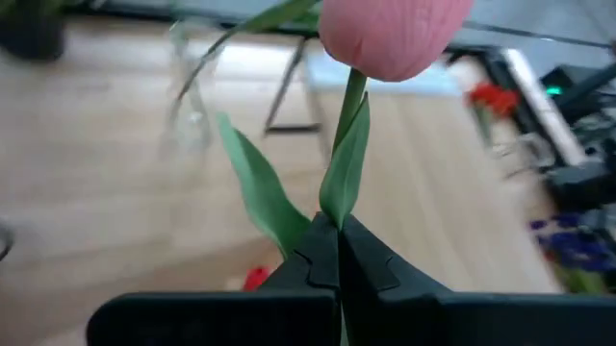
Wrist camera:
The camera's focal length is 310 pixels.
Depth ordering question: the pink tulip @ [394, 35] in front of the spot at pixel [566, 106] relative to the camera? Answer in JSON.

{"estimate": true}

Depth ordering question: the spot at pixel [383, 181] in front of the spot at pixel [114, 197] relative to the camera? Answer in JSON.

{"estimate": true}

Depth ordering question: the spot at pixel [360, 241] in front of the spot at pixel [130, 259] relative to the camera? Answer in JSON.

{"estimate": true}

Depth ordering question: the spot at pixel [404, 15] in front of the spot at pixel [114, 61] relative to the camera? Answer in JSON.

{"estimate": true}

Work out how far the pink tulip @ [394, 35] is from the spot at pixel [404, 15]. In mm, please. Roughly is fine. Answer in JSON.

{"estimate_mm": 5}

Please determine how far apart the spot at pixel [360, 241] and the spot at pixel [130, 259] are. In mm, please. Roughly is fine. Answer in JSON.

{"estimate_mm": 303}

Can you measure the spot at pixel [383, 181] to the spot at pixel [114, 197], in mm? Roughly is fine. Answer in JSON.

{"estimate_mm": 276}

In three-dimensional space, how far apart are the spot at pixel [566, 106] and the spot at pixel [114, 61], in mm? Roughly is fine. Answer in JSON.

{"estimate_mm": 2042}

